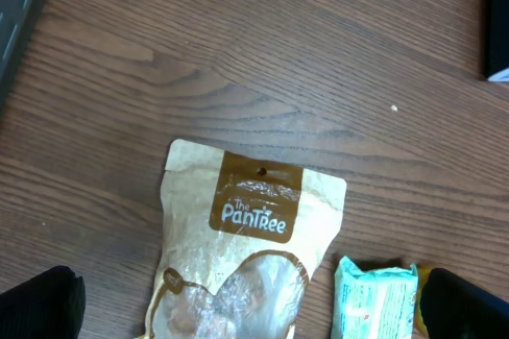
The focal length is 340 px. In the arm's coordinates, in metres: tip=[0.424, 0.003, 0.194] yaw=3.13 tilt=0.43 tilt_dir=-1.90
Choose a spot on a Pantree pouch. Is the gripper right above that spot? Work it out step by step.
Pantree pouch: at (253, 210)
Going straight down, the gripper lands at: (209, 199)
Error right in the picture: about 0.036 m
Error up in the picture: about -0.008 m
Picture right, in the arm's axes = (cos(yaw), sin(yaw)) = (cos(3.13), sin(3.13)) = (-1.000, 0.012)
Picture up, in the arm's axes = (-sin(yaw), cos(yaw)) = (-0.012, -1.000)
Move = error right * picture right + error up * picture up = 0.036 * (-1.000, 0.012) + (-0.008) * (-0.012, -1.000) = (-0.036, 0.008) m
New position = tip + move = (0.424, 0.003) + (-0.036, 0.008) = (0.388, 0.011) m
Length of the move = sqrt((-0.036)^2 + 0.008^2) = 0.037 m
Lined up (within 0.02 m)? 0.037 >= 0.02, so no
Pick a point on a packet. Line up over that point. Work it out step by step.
Packet: at (377, 293)
Going straight down, the gripper lands at: (209, 199)
Error right in the picture: about 0.145 m
Error up in the picture: about -0.081 m
Picture right, in the arm's axes = (cos(yaw), sin(yaw)) = (cos(3.13), sin(3.13)) = (-1.000, 0.012)
Picture up, in the arm's axes = (-sin(yaw), cos(yaw)) = (-0.012, -1.000)
Move = error right * picture right + error up * picture up = 0.145 * (-1.000, 0.012) + (-0.081) * (-0.012, -1.000) = (-0.144, 0.083) m
New position = tip + move = (0.424, 0.003) + (-0.144, 0.083) = (0.280, 0.086) m
Length of the move = sqrt((-0.144)^2 + 0.083^2) = 0.166 m
Lined up to begin with (within 0.02 m)? 0.166 >= 0.02, so no
